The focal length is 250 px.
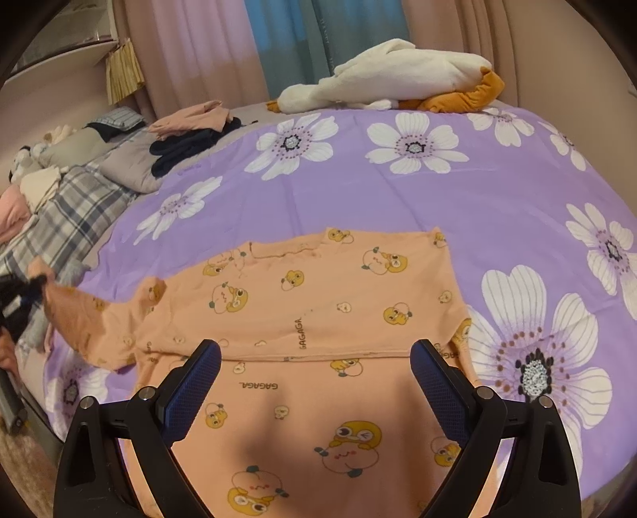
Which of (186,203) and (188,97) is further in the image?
(188,97)

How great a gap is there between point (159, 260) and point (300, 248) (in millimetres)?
262

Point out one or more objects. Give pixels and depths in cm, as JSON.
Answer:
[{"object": "orange garment", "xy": [318, 311], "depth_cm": 22.5}]

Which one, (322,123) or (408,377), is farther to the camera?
(322,123)

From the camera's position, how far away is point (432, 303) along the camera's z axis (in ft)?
0.66

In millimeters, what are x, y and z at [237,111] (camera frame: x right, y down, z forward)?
(-413, -831, 1010)

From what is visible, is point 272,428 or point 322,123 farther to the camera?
point 322,123

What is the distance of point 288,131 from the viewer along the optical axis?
0.55 m

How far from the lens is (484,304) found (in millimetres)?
195

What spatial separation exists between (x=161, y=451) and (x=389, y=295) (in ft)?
0.70

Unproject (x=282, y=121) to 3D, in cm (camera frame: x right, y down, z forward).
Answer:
(-9.8, -41.9, 58.0)

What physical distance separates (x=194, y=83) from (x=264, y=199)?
132.9 cm

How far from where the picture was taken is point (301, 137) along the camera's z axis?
0.54 m

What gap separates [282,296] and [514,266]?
0.26m

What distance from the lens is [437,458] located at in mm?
116

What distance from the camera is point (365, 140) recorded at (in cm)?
49.6

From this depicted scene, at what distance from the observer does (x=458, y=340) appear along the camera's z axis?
0.16m

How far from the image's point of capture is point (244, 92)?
42.80 inches
